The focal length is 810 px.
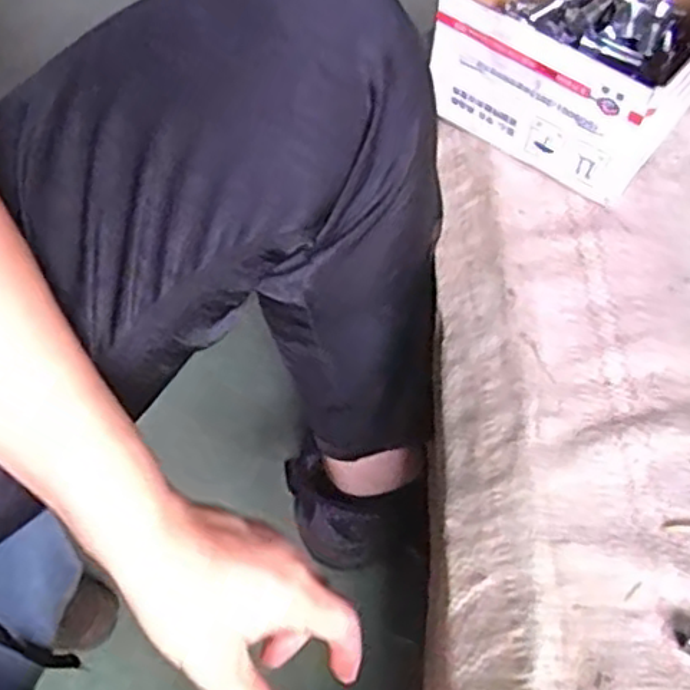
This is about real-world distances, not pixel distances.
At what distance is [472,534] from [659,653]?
0.08 m

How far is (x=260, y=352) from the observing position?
2.308ft

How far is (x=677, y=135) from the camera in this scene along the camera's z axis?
48.2 cm

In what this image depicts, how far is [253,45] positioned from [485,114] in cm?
17.6

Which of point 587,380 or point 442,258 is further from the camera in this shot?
point 442,258

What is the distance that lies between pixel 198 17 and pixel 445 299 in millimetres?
186

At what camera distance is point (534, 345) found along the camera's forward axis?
1.258 ft

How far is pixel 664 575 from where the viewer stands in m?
0.33

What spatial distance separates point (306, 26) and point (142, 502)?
20.6 cm

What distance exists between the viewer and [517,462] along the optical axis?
0.35 meters

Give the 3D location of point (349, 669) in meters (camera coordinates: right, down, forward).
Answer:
(0.002, 0.154, 0.409)

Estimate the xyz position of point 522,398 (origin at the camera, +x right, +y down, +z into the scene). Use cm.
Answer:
(8.0, 2.3, 36.8)

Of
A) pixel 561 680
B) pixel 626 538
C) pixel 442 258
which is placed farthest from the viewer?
pixel 442 258

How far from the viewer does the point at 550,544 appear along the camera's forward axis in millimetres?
332

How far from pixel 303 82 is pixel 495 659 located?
0.776 feet

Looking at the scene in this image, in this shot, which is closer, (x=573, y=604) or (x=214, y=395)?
(x=573, y=604)

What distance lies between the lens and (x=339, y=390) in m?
0.47

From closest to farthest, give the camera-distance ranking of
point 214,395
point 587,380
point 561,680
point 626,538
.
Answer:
point 561,680
point 626,538
point 587,380
point 214,395

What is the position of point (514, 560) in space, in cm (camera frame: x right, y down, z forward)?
(6.7, 8.4, 33.1)

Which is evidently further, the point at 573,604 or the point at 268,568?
the point at 268,568

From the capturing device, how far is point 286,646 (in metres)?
0.42

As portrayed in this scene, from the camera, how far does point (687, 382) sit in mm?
387

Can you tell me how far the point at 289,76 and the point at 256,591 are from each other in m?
0.22
